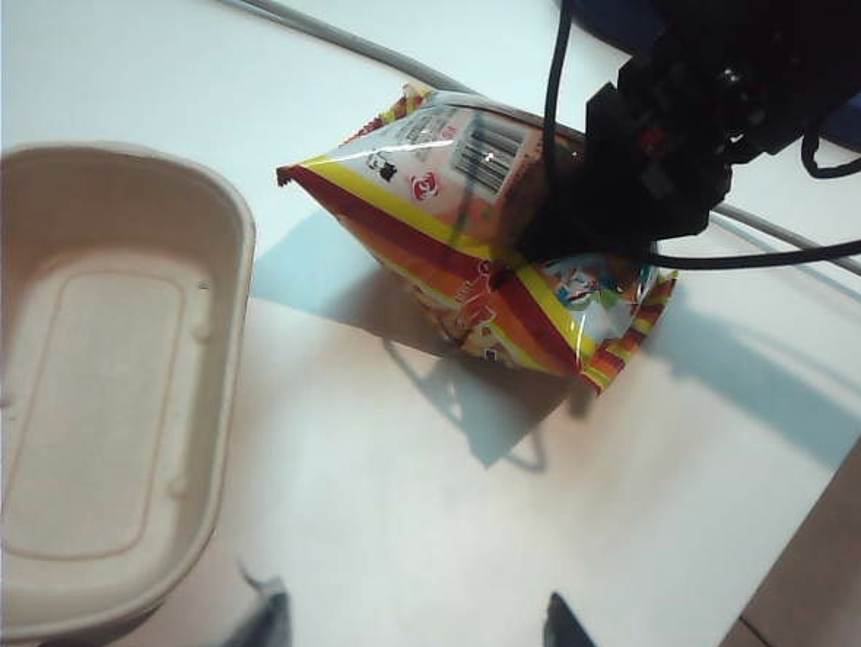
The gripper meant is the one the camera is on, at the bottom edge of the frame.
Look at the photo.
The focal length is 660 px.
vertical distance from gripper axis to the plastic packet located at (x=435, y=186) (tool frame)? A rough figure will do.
1 centimetre up

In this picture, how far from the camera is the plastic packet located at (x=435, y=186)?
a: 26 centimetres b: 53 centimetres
a

